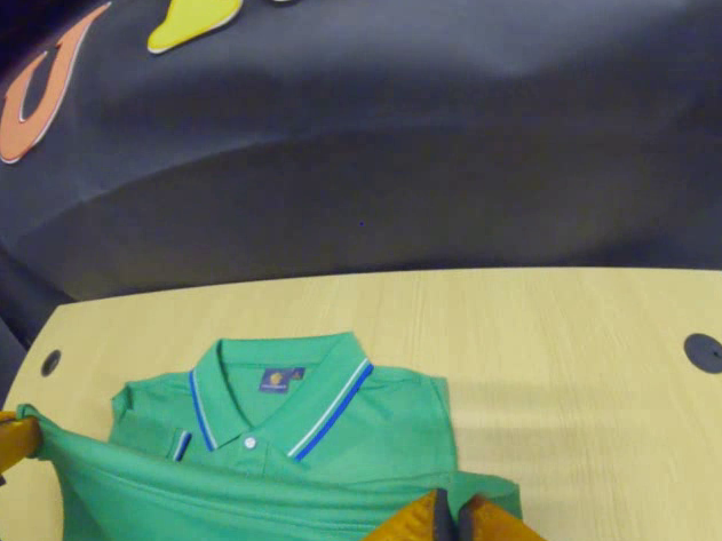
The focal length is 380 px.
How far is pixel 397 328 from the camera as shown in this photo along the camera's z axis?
1.119ft

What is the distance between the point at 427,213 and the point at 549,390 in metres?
0.223

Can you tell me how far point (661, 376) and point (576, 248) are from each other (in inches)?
7.43

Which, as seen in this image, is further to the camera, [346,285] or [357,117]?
[346,285]

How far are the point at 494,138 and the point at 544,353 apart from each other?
0.223 m

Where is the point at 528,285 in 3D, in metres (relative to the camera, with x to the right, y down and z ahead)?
(0.177, 0.014, 0.363)

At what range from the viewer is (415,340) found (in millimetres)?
323

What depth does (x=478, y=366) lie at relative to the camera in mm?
282

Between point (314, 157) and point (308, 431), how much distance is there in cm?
26.9

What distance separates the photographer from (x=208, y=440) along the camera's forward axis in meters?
0.258

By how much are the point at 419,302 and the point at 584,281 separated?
18.8 cm

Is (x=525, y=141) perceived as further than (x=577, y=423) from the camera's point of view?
Yes

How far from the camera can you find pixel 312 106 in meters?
0.301

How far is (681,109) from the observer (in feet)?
0.708

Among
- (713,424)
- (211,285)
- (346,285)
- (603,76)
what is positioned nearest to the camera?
(713,424)

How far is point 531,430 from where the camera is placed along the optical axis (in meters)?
0.217

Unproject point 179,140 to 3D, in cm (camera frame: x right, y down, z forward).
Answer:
(-20.1, -16.4, 33.3)

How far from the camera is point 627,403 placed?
21.3 cm

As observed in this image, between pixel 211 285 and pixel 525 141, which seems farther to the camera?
pixel 211 285

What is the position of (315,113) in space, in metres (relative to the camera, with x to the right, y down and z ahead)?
(-0.049, -0.162, 0.305)

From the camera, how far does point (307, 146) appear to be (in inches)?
12.92

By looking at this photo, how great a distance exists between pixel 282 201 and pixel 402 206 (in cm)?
12.3

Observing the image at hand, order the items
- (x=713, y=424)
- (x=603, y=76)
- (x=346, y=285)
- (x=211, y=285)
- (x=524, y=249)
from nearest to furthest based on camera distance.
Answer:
(x=713, y=424), (x=603, y=76), (x=524, y=249), (x=346, y=285), (x=211, y=285)
